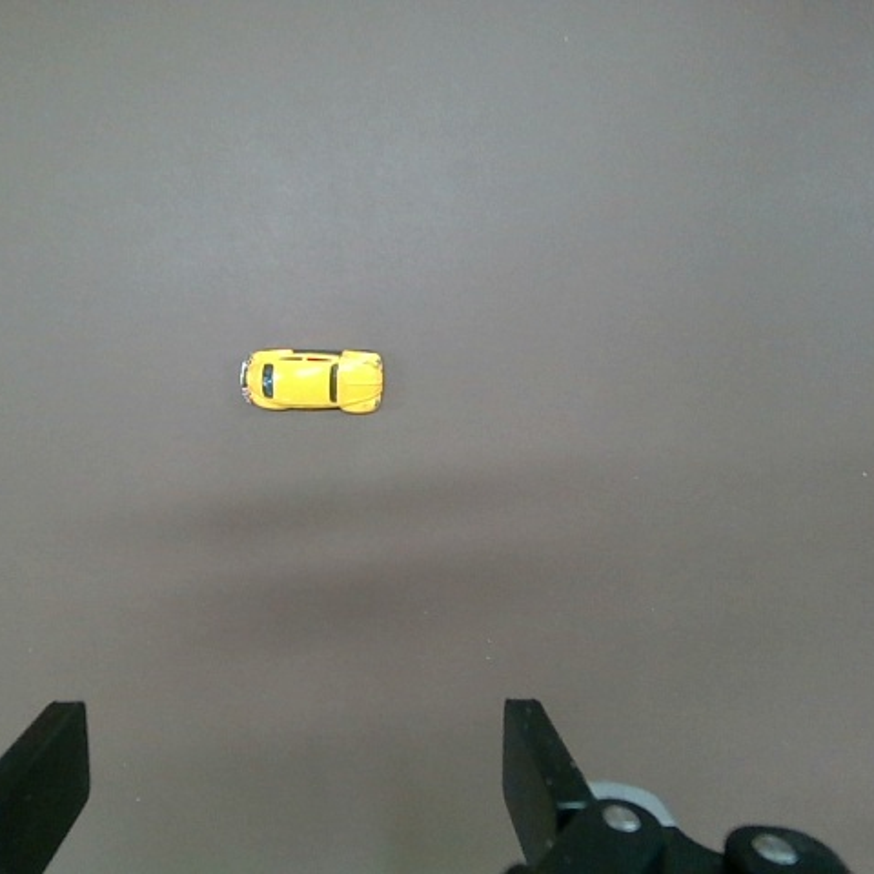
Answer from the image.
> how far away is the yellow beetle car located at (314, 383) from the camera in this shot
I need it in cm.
53.7 cm
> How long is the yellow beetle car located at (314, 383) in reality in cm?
11.0 cm
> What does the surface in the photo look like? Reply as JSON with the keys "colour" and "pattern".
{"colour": "grey", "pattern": "plain with a few tiny pale specks"}
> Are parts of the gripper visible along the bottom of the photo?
Yes, both sides are visible.
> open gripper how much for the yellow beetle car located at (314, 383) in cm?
4.6 cm
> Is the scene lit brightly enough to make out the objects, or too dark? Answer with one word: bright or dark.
Bright
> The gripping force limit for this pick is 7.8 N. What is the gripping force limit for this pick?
7.8 N
